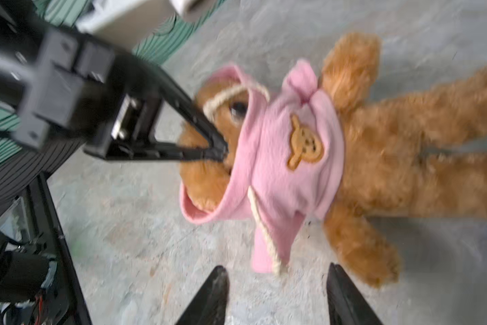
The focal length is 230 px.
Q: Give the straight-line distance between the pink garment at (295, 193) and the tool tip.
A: 3.1 inches in a straight line.
